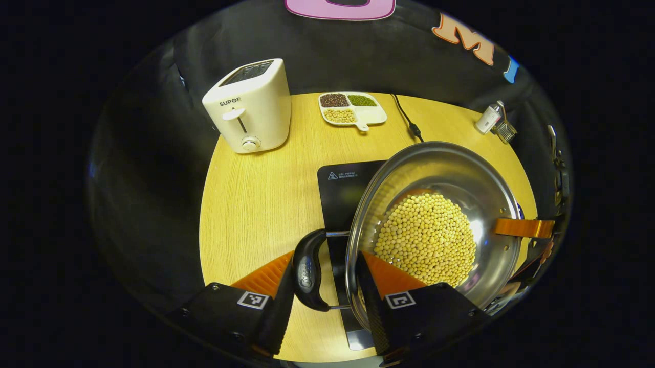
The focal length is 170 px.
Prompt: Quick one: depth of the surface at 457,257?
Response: 6.2 inches

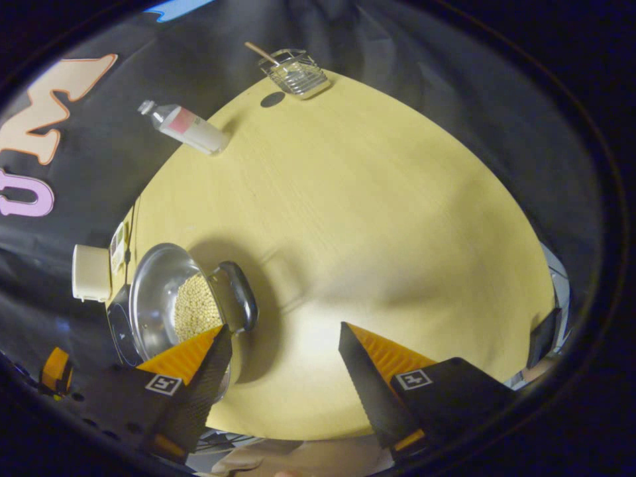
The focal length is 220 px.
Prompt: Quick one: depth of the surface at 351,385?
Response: 7.0 inches

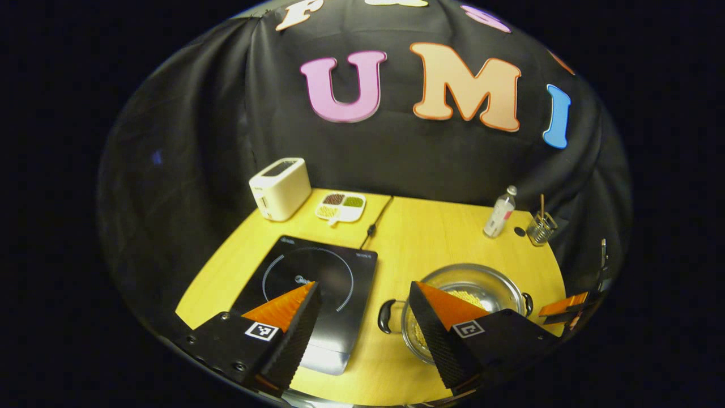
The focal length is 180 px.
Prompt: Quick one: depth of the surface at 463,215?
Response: 21.1 inches

